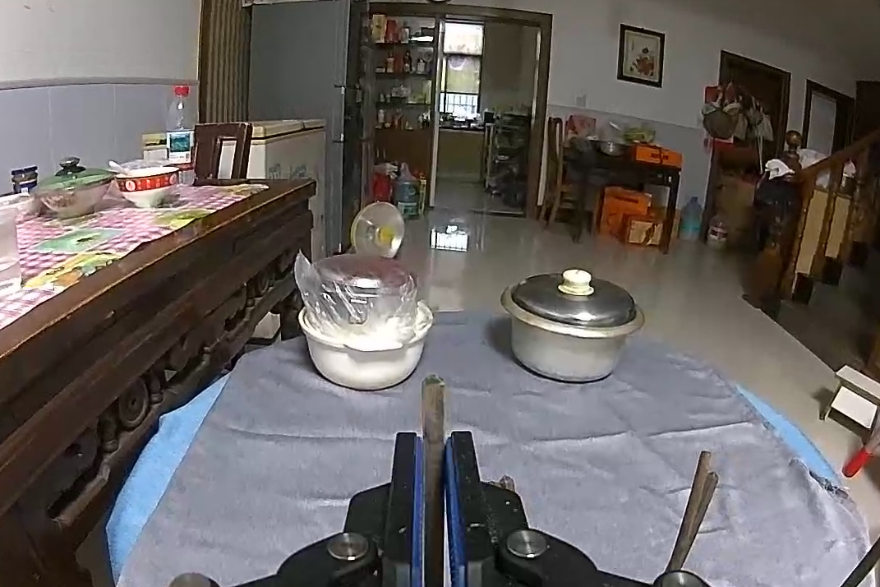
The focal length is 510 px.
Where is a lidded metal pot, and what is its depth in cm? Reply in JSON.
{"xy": [572, 329], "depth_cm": 67.1}
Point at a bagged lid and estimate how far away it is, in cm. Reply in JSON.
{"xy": [366, 286], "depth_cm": 62.8}
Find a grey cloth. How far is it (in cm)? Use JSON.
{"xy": [591, 452], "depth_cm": 56.5}
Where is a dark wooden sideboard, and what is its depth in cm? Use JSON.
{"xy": [57, 362], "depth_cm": 36.0}
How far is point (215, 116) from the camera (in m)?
2.509
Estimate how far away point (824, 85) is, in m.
3.911
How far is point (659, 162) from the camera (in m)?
3.810
